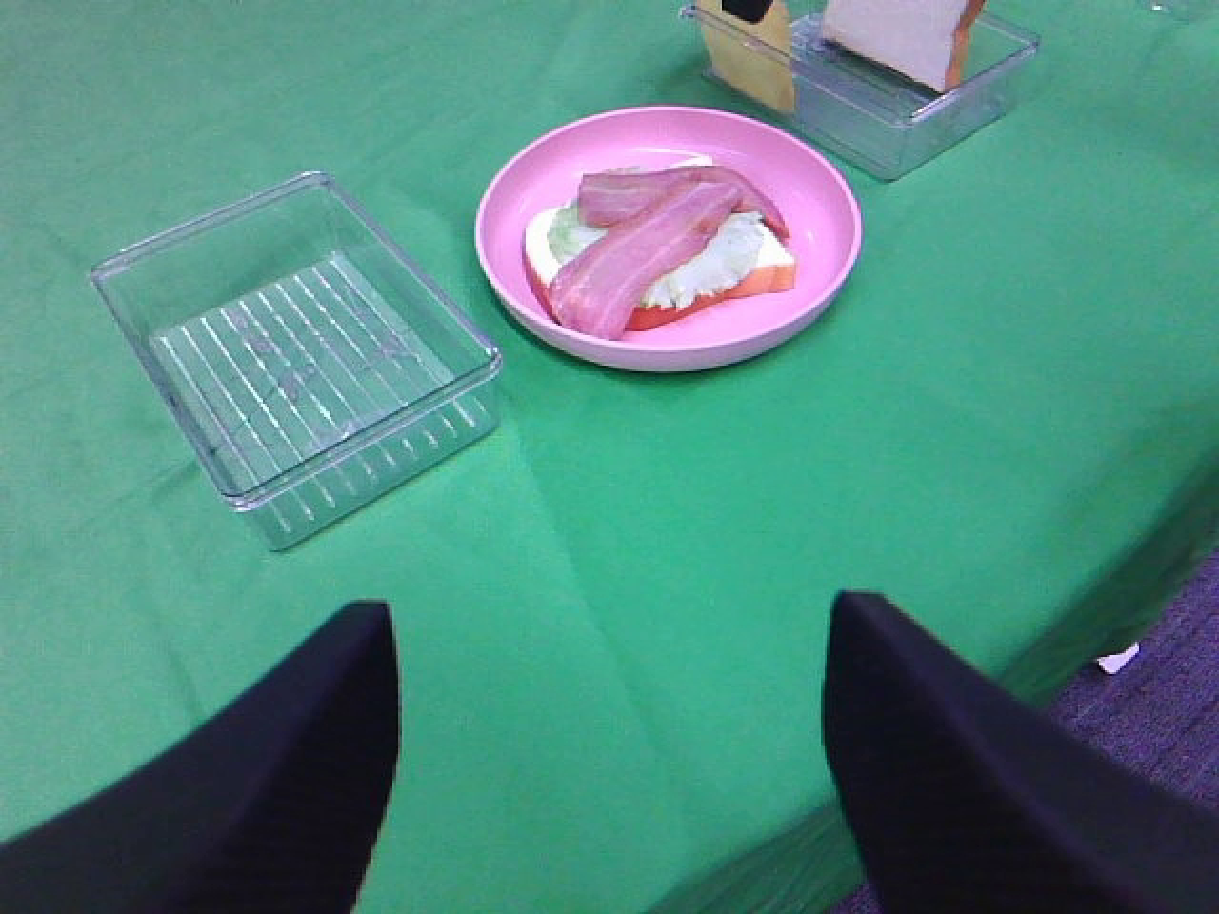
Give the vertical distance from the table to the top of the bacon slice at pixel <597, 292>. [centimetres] 4.0
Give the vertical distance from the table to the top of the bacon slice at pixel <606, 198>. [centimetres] 3.3
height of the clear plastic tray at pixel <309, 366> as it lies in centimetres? 4.9
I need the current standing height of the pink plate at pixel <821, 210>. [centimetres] 3.0
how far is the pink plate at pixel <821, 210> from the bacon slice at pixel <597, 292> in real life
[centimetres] 15.0
